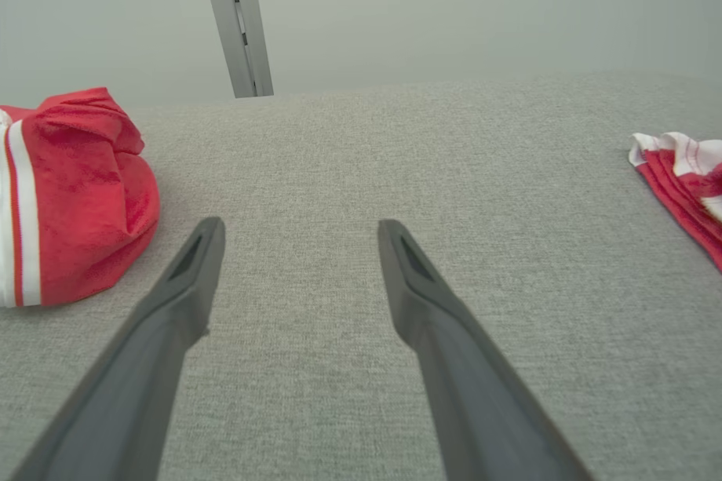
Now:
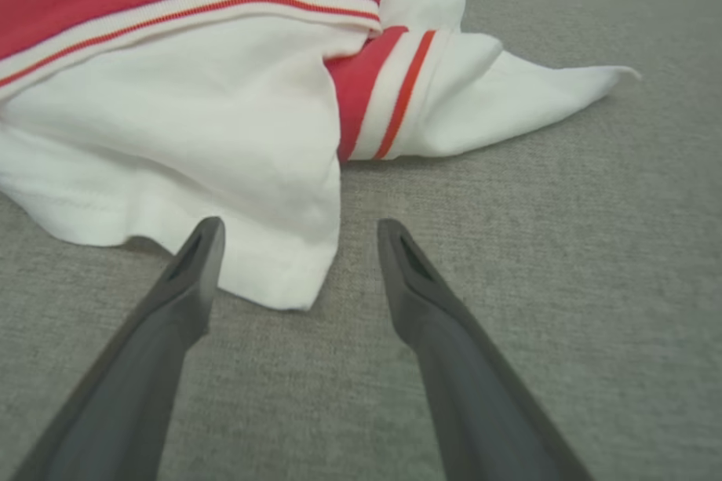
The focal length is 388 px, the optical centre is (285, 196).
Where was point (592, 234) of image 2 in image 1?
[458, 256]
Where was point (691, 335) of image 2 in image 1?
[516, 307]
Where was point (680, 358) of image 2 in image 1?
[508, 321]
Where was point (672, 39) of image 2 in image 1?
[533, 121]
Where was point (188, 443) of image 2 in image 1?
[226, 396]
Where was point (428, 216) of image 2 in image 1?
[359, 257]
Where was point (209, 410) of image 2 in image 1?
[236, 377]
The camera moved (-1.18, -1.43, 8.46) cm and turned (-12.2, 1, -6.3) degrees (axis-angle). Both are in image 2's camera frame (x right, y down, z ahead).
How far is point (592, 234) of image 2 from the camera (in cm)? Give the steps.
Same point in image 1: (458, 256)
Lens distortion: small
Without the rotation = (458, 256) rotated by (12.2, -1, 6.3) degrees = (444, 191)
Shift in x = 444 − 592 = -148 px
Pixels from centre = 444 − 285 = 159 px
Depth = (focal length × move right − pixels from centre × move ahead) / shift = (388 × (-1.18) − 159 × 8.46) / (-148) = (-457.84 − 1345.14) / (-148) = -1802.98 / (-148) = 12.2 cm
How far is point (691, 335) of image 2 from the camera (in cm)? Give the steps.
Same point in image 1: (516, 307)
Lens distortion: too large to triangulate
Depth ≈ 9.9 cm
